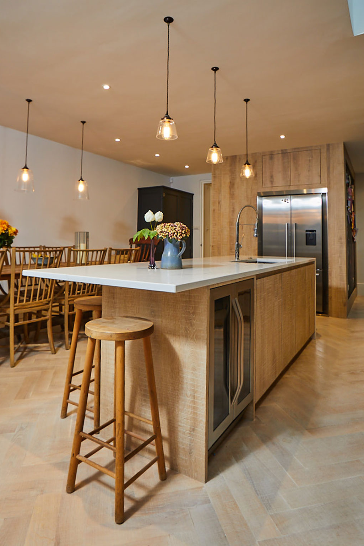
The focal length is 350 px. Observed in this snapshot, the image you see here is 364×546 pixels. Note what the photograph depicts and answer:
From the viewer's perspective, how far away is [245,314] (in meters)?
1.92

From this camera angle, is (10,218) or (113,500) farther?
(10,218)

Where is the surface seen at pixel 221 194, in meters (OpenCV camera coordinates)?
(0.71, -1.42, 6.20)

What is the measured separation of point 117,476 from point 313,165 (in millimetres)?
5324

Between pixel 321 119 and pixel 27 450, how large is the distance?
14.8 ft

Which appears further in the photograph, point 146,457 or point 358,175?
point 358,175

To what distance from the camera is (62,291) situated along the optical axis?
11.4 ft

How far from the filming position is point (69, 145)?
5.55m

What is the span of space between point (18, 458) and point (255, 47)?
10.4ft

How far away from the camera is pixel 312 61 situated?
9.55 ft

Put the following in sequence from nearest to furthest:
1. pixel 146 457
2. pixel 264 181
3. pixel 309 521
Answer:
pixel 309 521 < pixel 146 457 < pixel 264 181

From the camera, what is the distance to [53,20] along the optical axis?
2376 millimetres

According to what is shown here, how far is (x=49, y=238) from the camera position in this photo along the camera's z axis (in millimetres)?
5371

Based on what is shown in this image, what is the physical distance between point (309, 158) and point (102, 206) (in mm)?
3591

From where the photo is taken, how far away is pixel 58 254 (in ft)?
11.5

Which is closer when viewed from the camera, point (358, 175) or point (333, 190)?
point (333, 190)

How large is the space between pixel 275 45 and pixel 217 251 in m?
3.85

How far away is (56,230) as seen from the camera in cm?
546

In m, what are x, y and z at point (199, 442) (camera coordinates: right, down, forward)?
(0.08, 0.75, 1.54)

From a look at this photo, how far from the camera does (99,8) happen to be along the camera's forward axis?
88.7 inches

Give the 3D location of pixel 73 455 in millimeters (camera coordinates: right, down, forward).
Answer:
(-458, 769, 1458)

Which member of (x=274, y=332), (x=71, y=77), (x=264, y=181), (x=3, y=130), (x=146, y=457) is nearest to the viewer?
(x=146, y=457)

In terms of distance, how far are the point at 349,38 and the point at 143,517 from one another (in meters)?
3.27
